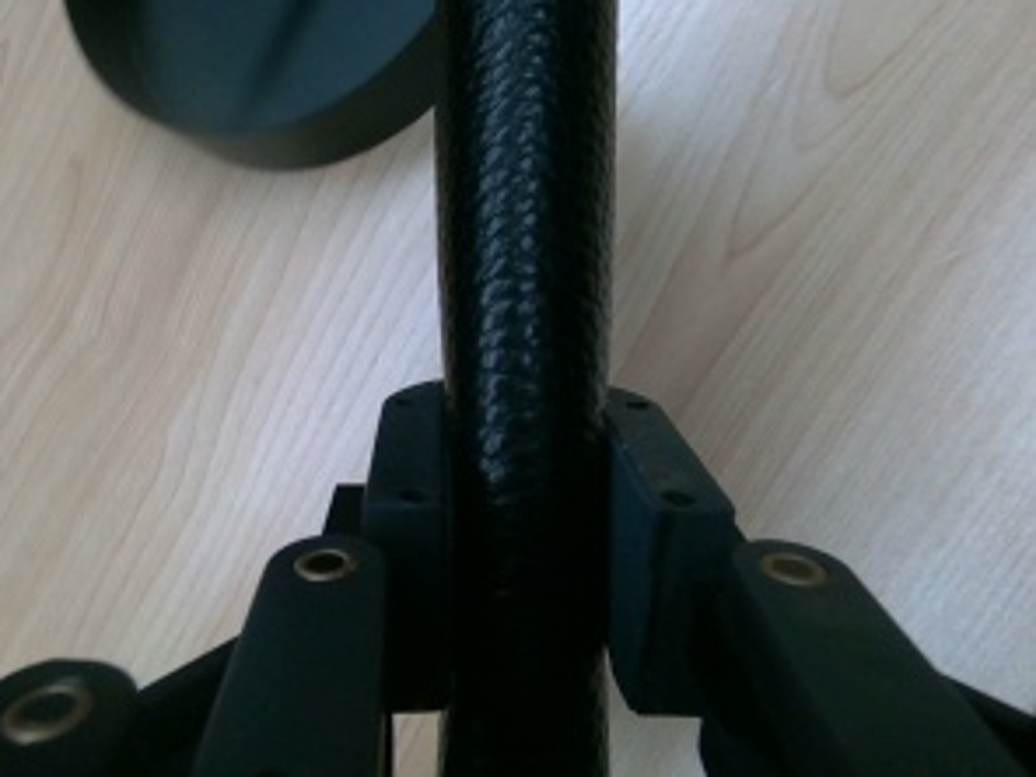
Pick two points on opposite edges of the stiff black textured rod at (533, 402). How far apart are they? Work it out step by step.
Real size ≈ 1.9 cm
Endpoints: (449, 401), (603, 403)
Size in pixels = √((603 − 449)² + (403 − 401)²) = 154 px
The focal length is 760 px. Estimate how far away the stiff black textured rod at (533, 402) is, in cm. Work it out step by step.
Depth = focal length × real size / size in pixels = 760 × 1.9 / 154 = 9.4 cm
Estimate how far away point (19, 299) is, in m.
0.286
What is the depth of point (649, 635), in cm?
7.8
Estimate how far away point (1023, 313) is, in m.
0.175
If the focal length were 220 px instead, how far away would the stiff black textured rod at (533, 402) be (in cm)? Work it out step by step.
Depth = focal length × real size / size in pixels = 220 × 1.9 / 154 = 2.7 cm
